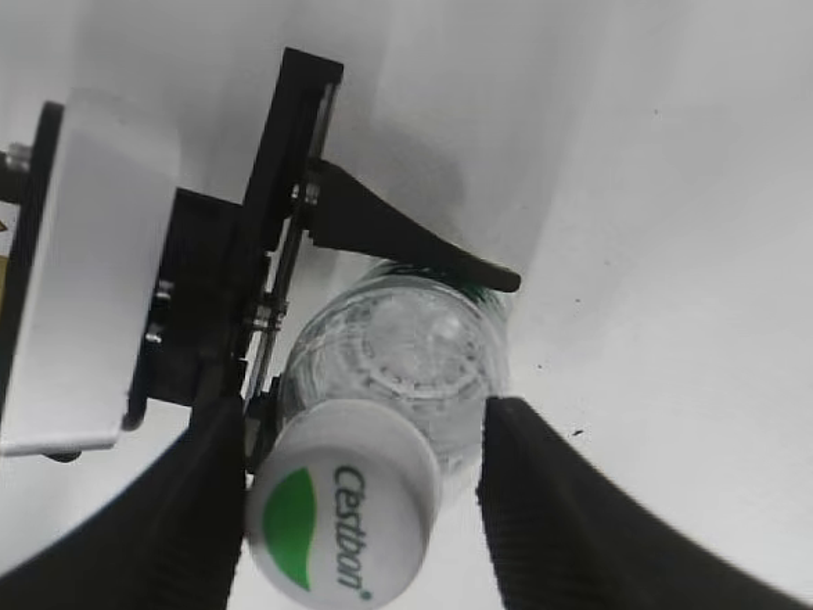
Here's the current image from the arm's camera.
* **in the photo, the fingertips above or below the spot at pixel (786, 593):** above
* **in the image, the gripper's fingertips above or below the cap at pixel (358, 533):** above
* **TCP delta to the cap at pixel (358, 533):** left by 2 mm, down by 1 mm, back by 19 mm
